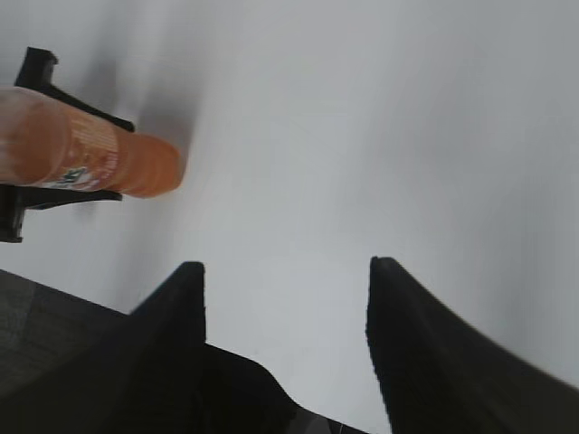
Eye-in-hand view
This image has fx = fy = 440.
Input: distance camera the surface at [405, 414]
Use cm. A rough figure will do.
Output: 9 cm.
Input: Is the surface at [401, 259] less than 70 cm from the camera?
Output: Yes.
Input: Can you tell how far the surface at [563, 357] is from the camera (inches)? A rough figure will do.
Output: 15 in.
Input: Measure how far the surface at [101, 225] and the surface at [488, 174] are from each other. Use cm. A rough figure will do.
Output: 38 cm.
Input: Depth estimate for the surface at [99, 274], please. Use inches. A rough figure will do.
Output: 18 in.
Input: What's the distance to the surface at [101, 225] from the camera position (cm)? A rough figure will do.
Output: 46 cm.
